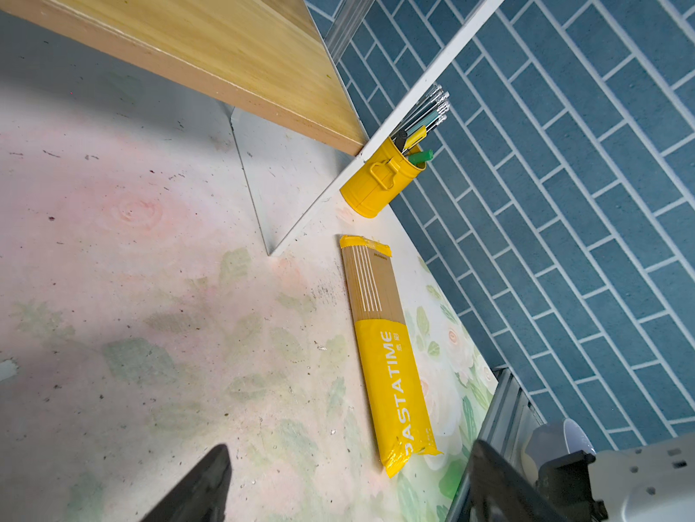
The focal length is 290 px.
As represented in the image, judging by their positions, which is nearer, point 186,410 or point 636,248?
point 186,410

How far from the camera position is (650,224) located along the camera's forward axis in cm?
43.3

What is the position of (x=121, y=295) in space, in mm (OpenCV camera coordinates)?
(-176, 25, 228)

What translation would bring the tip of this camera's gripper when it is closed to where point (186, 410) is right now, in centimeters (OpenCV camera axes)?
(-12.1, 4.7, 12.4)

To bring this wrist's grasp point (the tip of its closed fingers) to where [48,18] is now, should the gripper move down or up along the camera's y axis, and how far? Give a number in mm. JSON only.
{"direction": "up", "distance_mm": 142}

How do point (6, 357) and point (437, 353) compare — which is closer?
point (6, 357)

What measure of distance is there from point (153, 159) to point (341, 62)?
1.764 feet

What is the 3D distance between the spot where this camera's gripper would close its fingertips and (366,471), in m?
0.234

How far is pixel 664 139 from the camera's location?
41.3 cm

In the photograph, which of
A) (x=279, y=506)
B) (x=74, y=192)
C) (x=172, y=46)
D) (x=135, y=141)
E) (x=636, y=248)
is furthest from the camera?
(x=636, y=248)

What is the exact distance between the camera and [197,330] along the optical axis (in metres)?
0.249

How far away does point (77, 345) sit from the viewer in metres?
0.196

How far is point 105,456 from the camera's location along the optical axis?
175mm

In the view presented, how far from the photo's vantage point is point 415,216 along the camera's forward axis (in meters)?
0.652

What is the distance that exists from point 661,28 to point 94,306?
2.276ft

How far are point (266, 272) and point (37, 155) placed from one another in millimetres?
201

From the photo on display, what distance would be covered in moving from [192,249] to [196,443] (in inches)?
6.29

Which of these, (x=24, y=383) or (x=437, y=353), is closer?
(x=24, y=383)

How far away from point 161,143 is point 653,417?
0.803 metres

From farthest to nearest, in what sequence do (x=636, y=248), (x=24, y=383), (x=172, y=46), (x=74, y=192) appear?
1. (x=636, y=248)
2. (x=74, y=192)
3. (x=24, y=383)
4. (x=172, y=46)

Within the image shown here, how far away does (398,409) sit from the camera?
0.308 m

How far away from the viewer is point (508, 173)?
0.532m

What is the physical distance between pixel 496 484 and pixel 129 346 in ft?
0.806

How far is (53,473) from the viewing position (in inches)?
6.27

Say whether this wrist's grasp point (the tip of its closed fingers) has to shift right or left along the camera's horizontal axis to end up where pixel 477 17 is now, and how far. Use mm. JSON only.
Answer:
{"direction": "right", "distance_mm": 76}

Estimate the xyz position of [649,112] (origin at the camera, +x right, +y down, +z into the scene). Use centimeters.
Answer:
(41.5, -18.8, 41.9)

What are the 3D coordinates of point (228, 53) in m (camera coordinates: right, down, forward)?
(-0.068, -0.110, 0.178)
